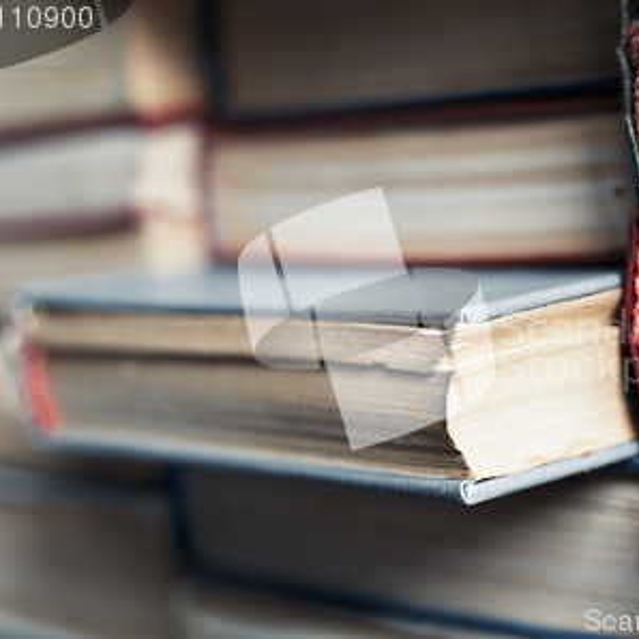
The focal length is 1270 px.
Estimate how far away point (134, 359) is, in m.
0.336
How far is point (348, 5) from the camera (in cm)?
35.9
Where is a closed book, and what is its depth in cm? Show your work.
Pixel: (333, 372)
Opposite edges: (24, 363), (620, 376)
Size in the image = √((620 − 24)² + (376 − 363)²) = 596 px
True size ≈ 14.0 cm
Distance from the camera = focal length × true size ÷ size in the image = 1270 × 14.0 ÷ 596 = 29.8 cm
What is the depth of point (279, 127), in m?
0.381
